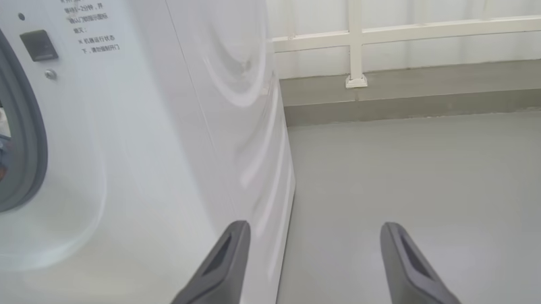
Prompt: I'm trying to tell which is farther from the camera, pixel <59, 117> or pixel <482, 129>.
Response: pixel <482, 129>

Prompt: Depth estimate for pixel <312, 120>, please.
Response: 1071 mm

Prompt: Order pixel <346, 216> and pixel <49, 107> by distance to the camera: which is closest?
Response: pixel <49, 107>

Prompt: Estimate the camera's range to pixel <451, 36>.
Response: 991 mm

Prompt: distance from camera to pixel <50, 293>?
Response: 439 mm

